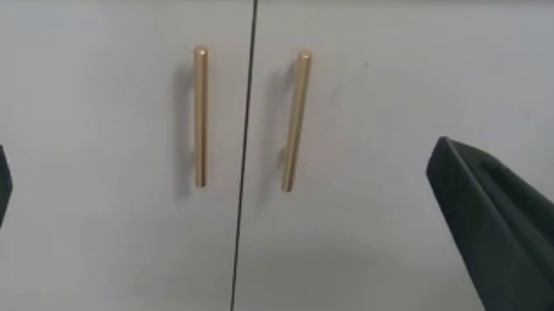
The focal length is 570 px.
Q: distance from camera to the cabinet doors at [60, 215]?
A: About 57.4 centimetres
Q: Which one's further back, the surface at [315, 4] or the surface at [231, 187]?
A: The surface at [231, 187]
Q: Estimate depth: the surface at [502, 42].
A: About 47.2 centimetres
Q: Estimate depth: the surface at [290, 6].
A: About 43.1 centimetres
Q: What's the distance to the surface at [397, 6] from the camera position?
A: About 44.0 centimetres
